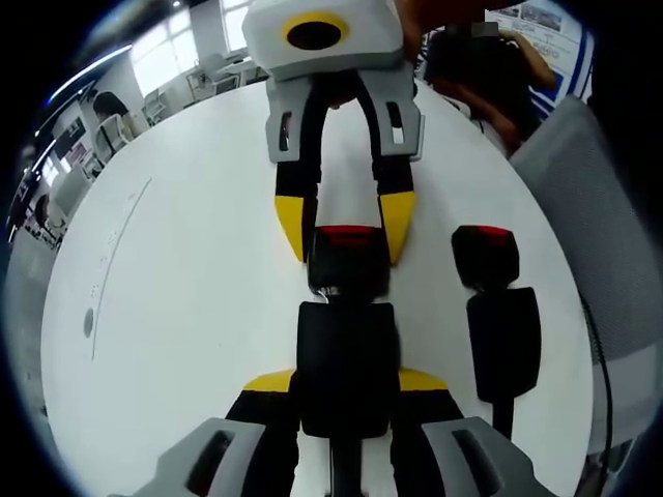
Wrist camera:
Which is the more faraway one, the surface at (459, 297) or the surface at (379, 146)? the surface at (459, 297)
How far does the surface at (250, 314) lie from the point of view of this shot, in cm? 14.1 cm
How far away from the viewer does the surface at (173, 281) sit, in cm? 15.4 cm
